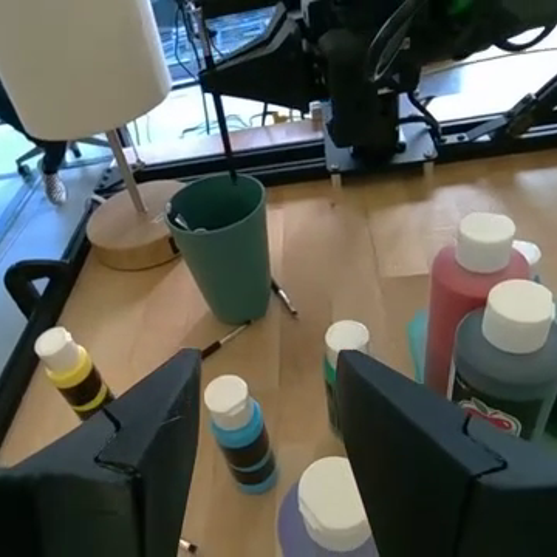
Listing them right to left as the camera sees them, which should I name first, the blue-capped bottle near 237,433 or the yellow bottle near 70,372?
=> The blue-capped bottle.
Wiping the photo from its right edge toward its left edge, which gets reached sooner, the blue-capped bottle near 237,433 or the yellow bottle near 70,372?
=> The blue-capped bottle.
